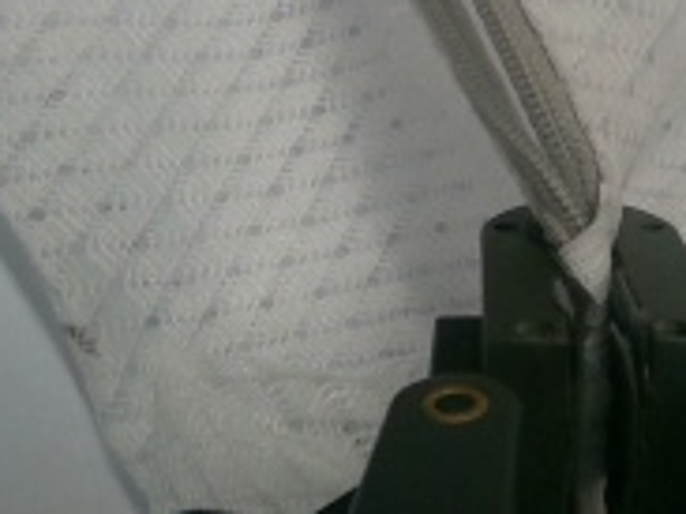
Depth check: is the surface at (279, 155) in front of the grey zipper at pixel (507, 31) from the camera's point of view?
No
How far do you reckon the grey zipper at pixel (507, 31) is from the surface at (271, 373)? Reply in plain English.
About 5.3 centimeters.
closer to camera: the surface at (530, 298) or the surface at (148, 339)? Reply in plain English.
The surface at (530, 298) is in front.
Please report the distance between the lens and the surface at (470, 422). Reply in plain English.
Roughly 6.8 centimeters.
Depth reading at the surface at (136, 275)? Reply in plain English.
Approximately 13.6 centimeters.
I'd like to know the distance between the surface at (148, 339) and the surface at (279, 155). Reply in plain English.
Close to 3.5 centimeters.
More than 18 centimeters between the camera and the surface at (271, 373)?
No
